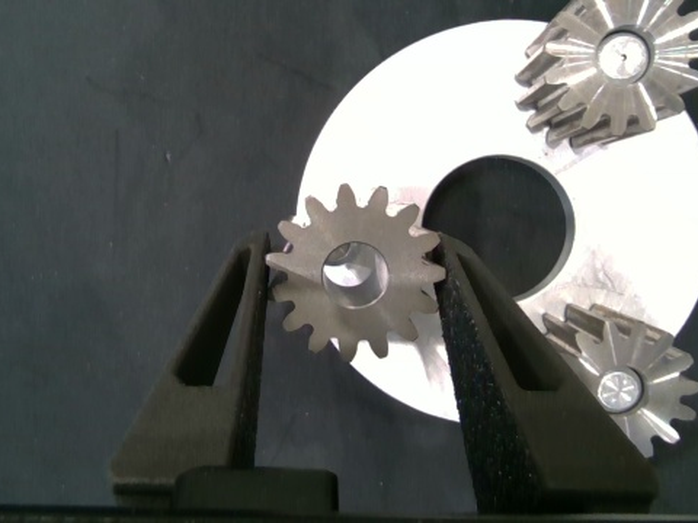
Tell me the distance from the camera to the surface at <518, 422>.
74 millimetres
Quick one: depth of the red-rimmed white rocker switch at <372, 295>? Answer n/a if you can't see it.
n/a
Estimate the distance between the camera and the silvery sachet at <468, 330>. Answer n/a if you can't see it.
n/a
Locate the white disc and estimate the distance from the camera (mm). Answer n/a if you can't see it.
<660, 276>, 167 millimetres
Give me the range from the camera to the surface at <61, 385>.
182 millimetres
